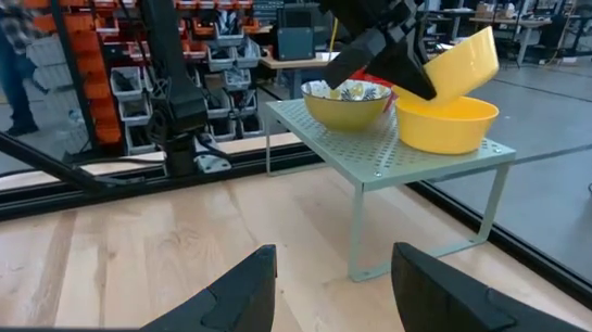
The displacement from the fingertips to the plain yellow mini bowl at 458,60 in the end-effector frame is 0.151 meters right, 0.061 meters up and 0.279 meters forward.
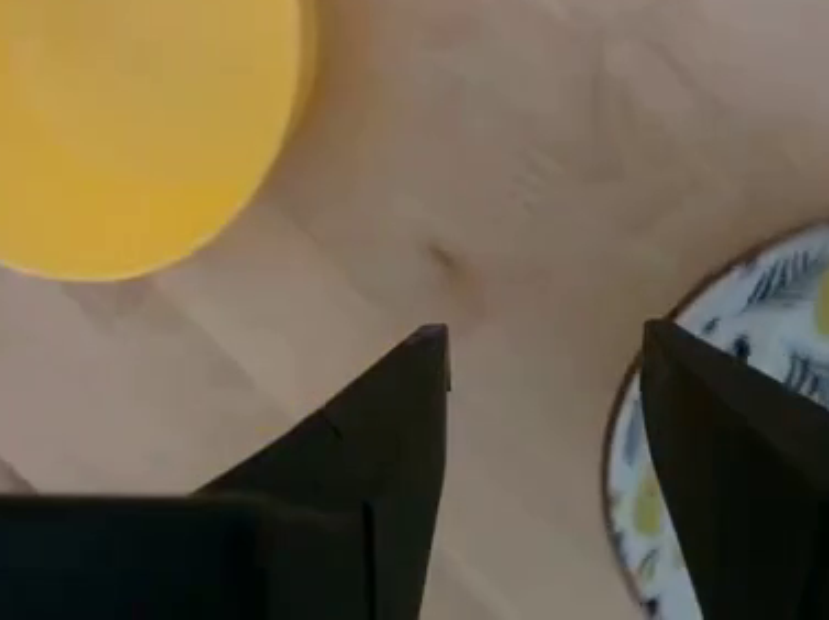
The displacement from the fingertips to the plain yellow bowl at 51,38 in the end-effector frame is 0.131 meters left, 0.035 meters up and 0.113 meters forward.
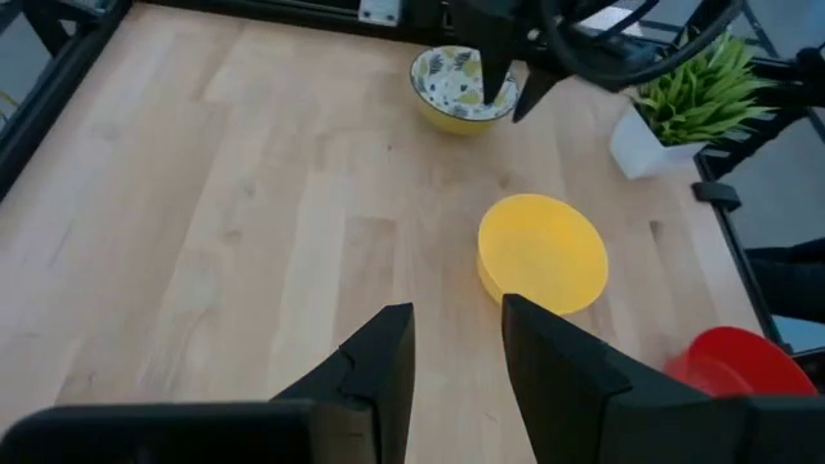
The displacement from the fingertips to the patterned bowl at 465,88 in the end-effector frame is 0.049 meters right, 0.052 meters up and 0.437 meters forward.
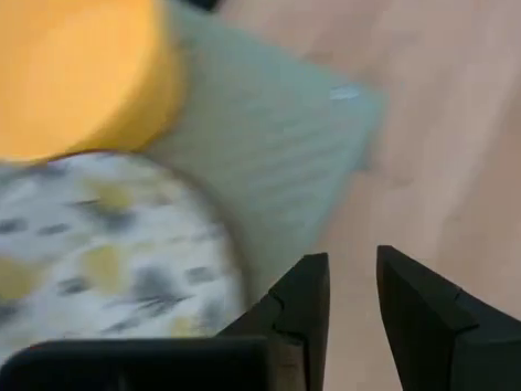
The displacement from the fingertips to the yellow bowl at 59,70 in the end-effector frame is 0.136 meters left, 0.054 meters up and 0.087 meters forward.
